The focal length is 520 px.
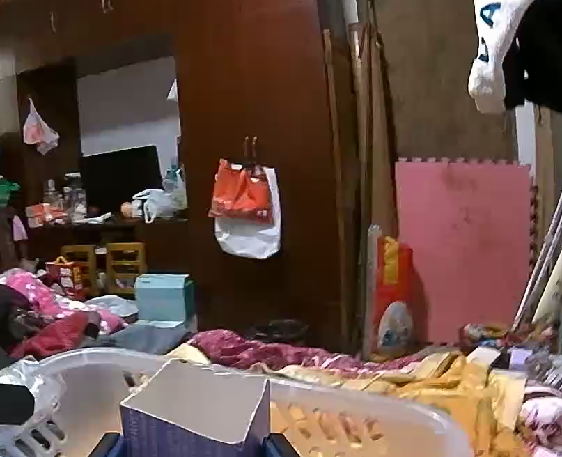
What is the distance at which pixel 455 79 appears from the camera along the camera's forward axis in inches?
102.91

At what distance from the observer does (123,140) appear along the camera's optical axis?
329.3 cm

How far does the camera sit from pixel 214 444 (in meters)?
0.112

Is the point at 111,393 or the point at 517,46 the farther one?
the point at 517,46

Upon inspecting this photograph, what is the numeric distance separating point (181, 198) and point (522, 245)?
5.970ft

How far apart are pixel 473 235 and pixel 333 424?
2.472m

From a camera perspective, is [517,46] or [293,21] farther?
[293,21]

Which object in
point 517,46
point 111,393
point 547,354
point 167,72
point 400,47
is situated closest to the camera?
point 111,393

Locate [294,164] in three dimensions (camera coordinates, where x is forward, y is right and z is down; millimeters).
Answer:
(2434, 69, -299)

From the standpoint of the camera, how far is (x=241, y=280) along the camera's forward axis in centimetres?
258.9

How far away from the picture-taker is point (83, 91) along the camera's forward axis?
11.068 ft

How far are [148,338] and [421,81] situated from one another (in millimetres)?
1995

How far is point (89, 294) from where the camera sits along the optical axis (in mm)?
2769

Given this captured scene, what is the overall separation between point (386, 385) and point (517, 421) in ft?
1.032

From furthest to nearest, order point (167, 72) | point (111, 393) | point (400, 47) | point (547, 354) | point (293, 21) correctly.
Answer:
point (167, 72)
point (400, 47)
point (293, 21)
point (547, 354)
point (111, 393)

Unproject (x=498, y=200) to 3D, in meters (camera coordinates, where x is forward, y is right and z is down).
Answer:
(2.528, 1.127, -0.181)

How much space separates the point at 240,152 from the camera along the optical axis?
2.518 metres

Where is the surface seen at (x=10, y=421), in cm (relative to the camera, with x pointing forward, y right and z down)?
(17.5, -10.7, 7.4)

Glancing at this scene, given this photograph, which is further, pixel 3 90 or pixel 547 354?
pixel 3 90

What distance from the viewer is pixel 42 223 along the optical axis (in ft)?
9.812

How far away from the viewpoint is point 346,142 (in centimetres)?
249.8

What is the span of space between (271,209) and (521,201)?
1291 millimetres

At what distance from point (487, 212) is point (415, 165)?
0.443 meters
